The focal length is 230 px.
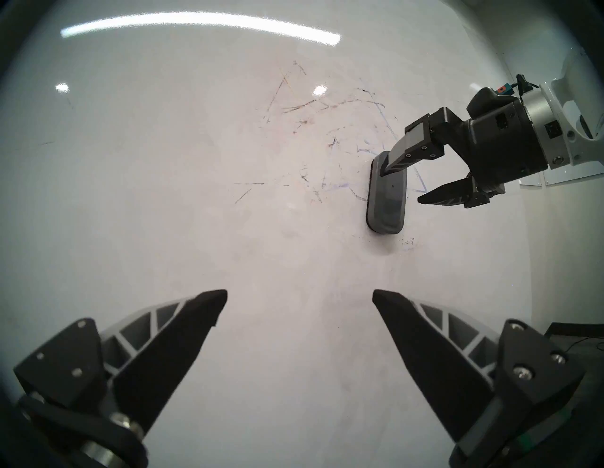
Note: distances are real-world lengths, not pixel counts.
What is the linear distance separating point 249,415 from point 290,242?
0.210 m

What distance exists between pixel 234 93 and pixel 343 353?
366 millimetres

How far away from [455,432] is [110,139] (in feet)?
1.124

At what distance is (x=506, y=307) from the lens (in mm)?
472

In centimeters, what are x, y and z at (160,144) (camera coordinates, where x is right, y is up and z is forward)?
(-15.5, 9.7, 23.6)

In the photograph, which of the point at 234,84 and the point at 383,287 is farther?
the point at 383,287

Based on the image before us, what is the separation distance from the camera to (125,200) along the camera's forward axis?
218 millimetres

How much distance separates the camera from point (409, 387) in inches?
12.97

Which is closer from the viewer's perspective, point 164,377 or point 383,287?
point 164,377

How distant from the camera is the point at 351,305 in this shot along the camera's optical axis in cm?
30.7

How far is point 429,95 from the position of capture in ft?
1.411

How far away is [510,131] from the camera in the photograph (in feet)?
0.536

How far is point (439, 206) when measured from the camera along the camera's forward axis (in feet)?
1.313

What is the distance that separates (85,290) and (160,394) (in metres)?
0.210

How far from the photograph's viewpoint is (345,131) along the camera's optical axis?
1.101 ft

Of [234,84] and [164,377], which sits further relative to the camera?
[234,84]

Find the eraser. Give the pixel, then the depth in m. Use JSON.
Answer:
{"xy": [387, 209], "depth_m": 0.319}

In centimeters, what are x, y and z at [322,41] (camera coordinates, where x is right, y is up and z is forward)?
(3.7, 31.4, 33.9)
